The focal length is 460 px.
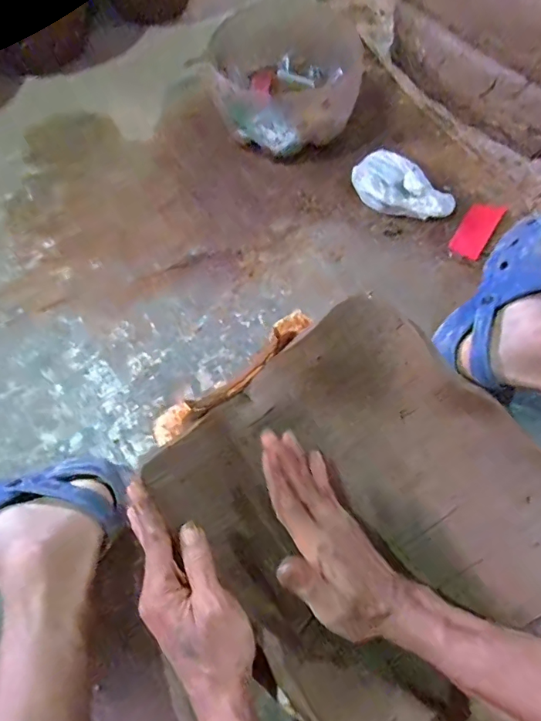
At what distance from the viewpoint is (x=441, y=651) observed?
360 millimetres

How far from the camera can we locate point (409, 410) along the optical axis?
44.0cm

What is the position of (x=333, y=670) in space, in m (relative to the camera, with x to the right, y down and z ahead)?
(0.050, 0.246, 0.363)

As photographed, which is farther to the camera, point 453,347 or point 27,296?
point 27,296

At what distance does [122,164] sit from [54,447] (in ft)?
1.523

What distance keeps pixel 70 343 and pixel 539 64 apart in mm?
748

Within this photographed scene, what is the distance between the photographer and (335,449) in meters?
0.482

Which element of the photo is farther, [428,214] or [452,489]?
[428,214]

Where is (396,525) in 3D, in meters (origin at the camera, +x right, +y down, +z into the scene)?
(0.127, 0.166, 0.461)

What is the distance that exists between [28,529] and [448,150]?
0.798 metres

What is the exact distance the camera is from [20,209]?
28.99 inches

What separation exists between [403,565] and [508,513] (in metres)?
0.116

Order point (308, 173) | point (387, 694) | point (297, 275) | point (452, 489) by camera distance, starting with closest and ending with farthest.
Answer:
point (387, 694)
point (452, 489)
point (297, 275)
point (308, 173)

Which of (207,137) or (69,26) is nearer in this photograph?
(207,137)

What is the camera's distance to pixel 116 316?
659 mm

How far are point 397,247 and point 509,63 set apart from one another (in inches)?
11.91

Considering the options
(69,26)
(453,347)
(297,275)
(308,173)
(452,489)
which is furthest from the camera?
(69,26)

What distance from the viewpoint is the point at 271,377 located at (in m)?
0.480

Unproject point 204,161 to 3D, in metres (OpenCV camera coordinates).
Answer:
(-0.107, -0.326, 0.751)

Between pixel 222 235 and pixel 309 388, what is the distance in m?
0.340

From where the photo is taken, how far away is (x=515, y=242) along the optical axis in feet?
1.867

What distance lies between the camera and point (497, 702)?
0.343m

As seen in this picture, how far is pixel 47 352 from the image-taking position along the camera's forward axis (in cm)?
63.7
